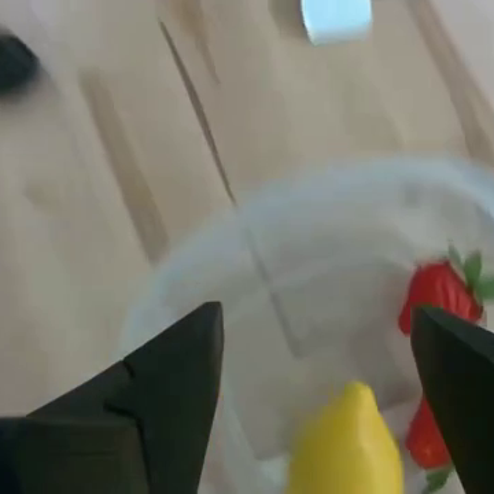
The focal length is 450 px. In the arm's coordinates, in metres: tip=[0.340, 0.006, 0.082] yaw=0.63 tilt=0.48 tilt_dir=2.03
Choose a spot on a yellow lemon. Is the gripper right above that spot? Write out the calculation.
Yellow lemon: at (358, 446)
Where the gripper would land: (290, 309)
Gap right in the picture ≈ 0.024 m
Gap up in the picture ≈ -0.051 m
Picture right, in the arm's axes = (cos(yaw), sin(yaw)) = (cos(0.63), sin(0.63)) = (0.808, 0.589)
Picture up, in the arm's axes = (-sin(yaw), cos(yaw)) = (-0.589, 0.808)
Move = gap right * picture right + gap up * picture up = 0.024 * (0.808, 0.589) + (-0.051) * (-0.589, 0.808) = (0.049, -0.027) m
Target = tip + move = (0.340, 0.006) + (0.049, -0.027) = (0.389, -0.021) m
Distance to move = sqrt(0.049^2 + (-0.027)^2) = 0.056 m
Lined up (within 0.02 m)? 0.056 >= 0.02, so no
